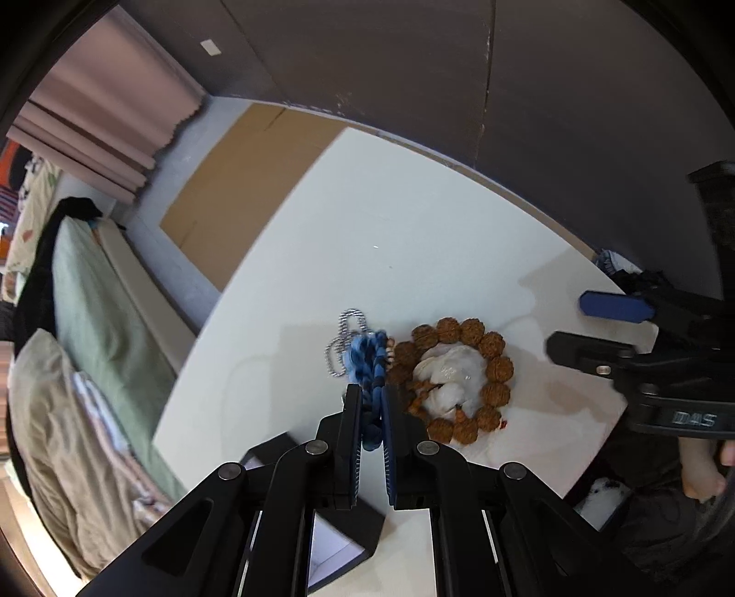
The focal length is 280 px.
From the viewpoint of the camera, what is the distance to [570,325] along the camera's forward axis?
18.7 cm

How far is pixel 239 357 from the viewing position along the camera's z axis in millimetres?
249

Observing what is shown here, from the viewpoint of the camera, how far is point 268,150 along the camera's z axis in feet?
2.772

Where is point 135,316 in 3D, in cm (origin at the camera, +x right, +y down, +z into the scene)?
(-56.9, -0.8, 51.3)

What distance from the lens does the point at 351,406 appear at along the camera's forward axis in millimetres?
101

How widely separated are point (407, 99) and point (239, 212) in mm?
636

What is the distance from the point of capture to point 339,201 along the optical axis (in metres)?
0.242

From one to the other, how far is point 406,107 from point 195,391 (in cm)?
77.4

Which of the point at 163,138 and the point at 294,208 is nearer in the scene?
the point at 294,208

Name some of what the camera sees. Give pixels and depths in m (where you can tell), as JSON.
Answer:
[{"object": "white table", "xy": [414, 221], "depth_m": 0.225}, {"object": "black open box", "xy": [340, 533], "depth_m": 0.153}, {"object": "silver ball chain", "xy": [342, 331]}, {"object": "blue braided bracelet", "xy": [368, 354]}]

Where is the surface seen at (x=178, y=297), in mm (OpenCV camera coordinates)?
(-693, -78, 855)

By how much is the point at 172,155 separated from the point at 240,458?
5.040 feet

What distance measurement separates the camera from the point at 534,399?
189 millimetres

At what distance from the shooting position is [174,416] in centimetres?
26.1

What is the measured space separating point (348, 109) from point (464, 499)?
98.7 cm

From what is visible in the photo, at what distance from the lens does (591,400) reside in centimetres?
17.4

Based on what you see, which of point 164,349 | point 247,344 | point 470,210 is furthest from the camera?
point 164,349
